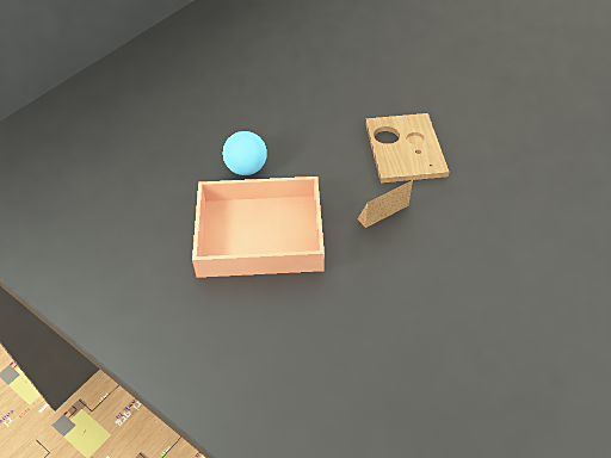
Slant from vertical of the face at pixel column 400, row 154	90°
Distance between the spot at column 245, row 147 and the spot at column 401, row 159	24.3 cm
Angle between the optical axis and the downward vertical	40°
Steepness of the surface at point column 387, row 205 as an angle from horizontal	90°
